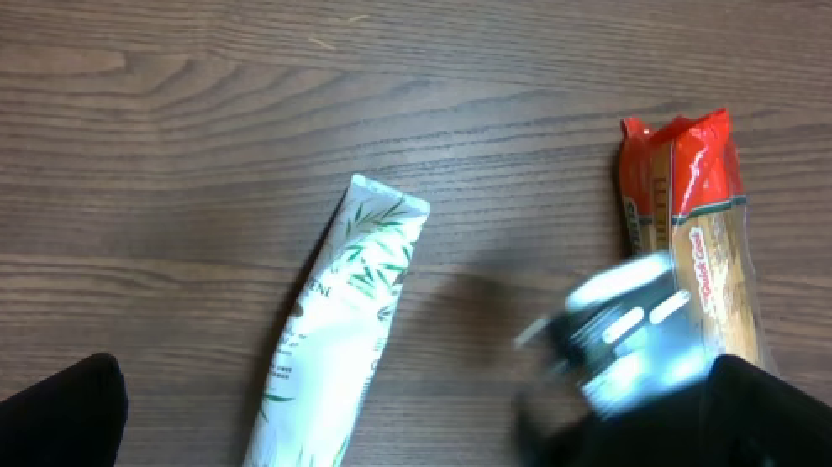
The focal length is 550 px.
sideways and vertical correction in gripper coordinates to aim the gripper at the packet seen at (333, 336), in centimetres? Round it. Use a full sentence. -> Aligning the claw with the packet seen at (333, 336) in the gripper's frame takes 4 cm left and 13 cm down.
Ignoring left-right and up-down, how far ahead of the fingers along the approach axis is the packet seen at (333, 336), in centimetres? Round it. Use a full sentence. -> The remaining forward travel before the fingers are even with the packet seen at (333, 336) is 16 cm.
